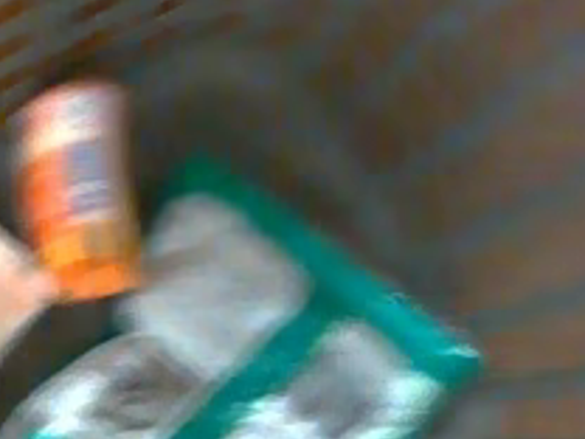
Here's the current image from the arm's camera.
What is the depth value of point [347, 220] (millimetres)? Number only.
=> 419
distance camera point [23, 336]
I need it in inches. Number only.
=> 13.5
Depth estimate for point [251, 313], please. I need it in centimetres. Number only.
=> 38.2
